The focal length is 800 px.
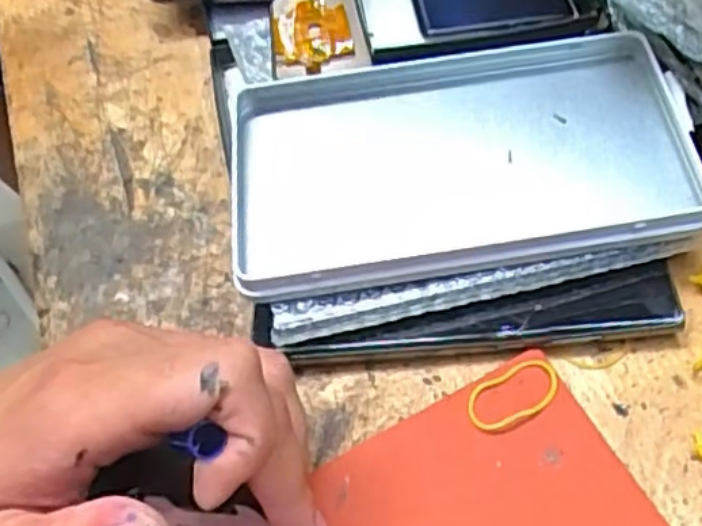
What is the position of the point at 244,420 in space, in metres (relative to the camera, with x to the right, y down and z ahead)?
(-0.028, 0.043, 0.224)

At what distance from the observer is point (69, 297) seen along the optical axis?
1.148 ft

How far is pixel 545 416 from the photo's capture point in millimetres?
283

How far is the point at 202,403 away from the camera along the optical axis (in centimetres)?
22.1

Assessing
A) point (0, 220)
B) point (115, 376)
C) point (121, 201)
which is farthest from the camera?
point (0, 220)

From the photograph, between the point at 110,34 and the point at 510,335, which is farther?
the point at 110,34

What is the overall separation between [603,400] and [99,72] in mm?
302

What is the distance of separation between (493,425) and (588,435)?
0.110ft

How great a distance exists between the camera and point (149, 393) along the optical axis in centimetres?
22.2

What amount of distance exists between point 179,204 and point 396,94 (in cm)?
11.0

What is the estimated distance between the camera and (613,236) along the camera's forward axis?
28.8 cm

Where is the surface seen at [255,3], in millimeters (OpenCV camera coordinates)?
(-50, -137, 423)

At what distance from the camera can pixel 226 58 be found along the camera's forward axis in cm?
41.0

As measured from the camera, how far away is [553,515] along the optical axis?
0.264 metres

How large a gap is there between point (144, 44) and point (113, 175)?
0.090 meters

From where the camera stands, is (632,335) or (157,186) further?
(157,186)

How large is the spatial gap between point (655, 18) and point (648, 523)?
7.19 inches

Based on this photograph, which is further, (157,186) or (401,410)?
(157,186)

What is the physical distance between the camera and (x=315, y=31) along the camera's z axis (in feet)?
1.301

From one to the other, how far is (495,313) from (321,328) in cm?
6.8

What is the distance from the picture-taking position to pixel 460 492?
0.275 metres

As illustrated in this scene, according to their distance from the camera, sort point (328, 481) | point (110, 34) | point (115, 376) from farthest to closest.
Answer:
point (110, 34) > point (328, 481) > point (115, 376)

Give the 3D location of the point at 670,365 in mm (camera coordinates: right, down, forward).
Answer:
(120, 39, 293)
